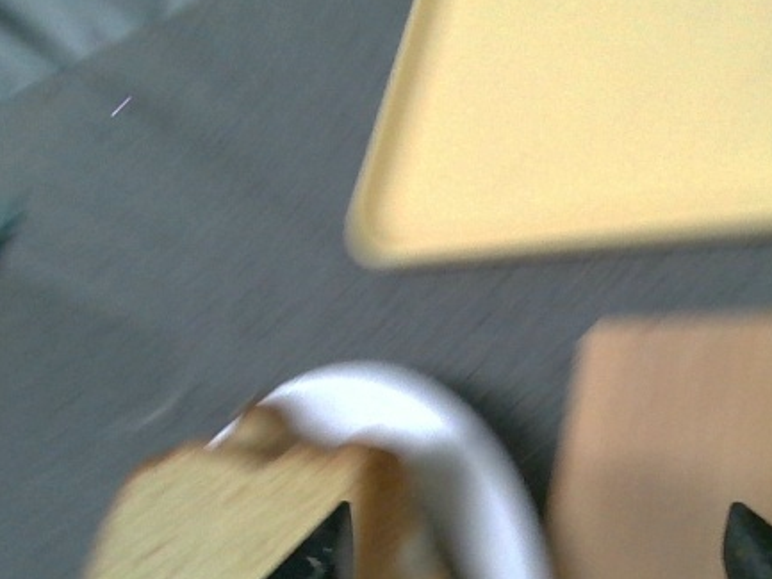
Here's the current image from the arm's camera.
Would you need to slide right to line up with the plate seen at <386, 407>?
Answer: No.
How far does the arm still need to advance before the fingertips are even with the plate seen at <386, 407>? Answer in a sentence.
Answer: Along the tool axis, the plate seen at <386, 407> sits beyond the tool tip by 13.5 cm.
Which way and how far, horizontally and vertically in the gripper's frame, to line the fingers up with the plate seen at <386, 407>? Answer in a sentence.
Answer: The gripper should go 3.7 cm to the left and 7.0 cm down.
